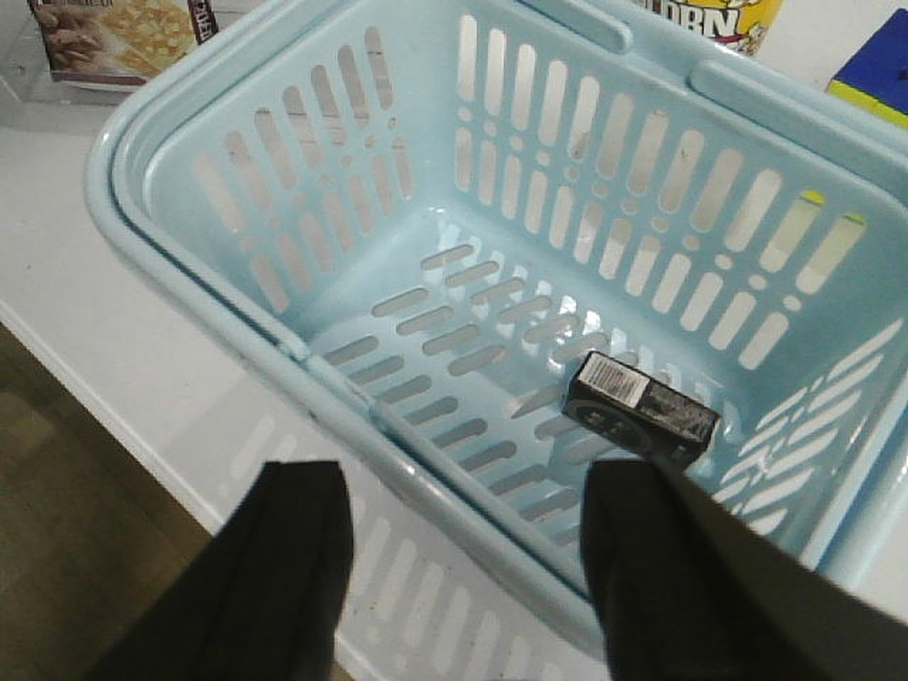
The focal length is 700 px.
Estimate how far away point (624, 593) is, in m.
0.09
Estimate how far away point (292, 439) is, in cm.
41.6
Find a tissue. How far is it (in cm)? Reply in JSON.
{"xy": [640, 410], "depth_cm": 35.4}
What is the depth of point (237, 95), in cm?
31.5
